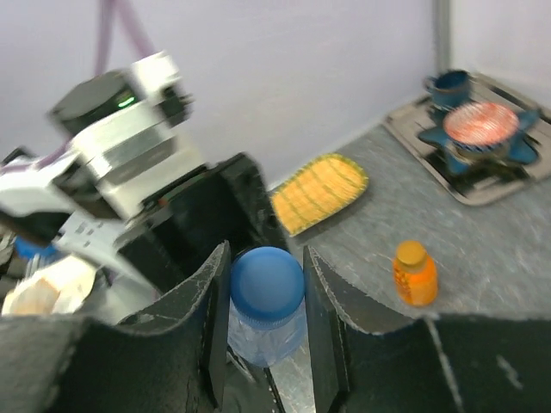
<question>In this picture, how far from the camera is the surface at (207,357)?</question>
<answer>0.084 meters</answer>
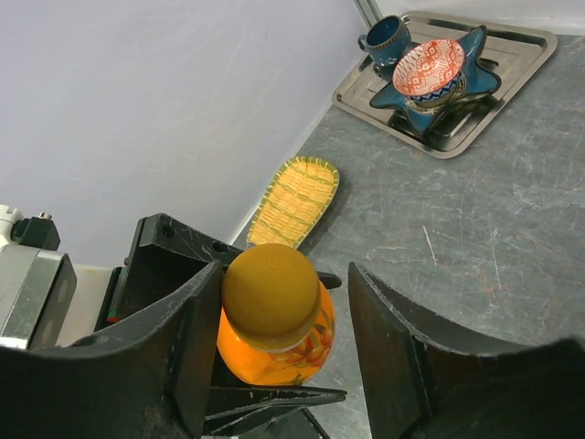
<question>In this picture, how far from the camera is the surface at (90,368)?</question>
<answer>0.049 meters</answer>
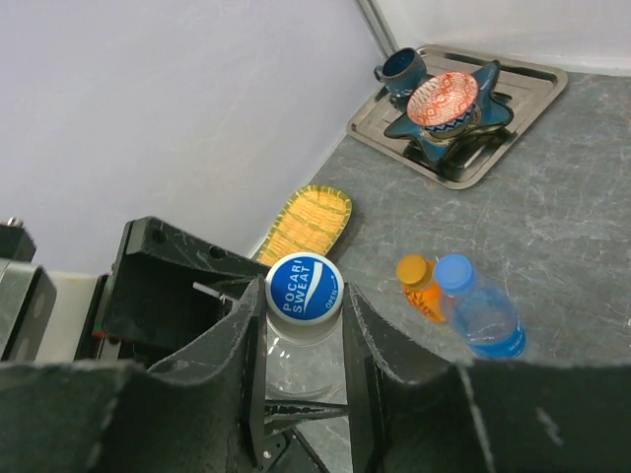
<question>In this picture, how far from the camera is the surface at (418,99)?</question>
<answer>0.675 meters</answer>
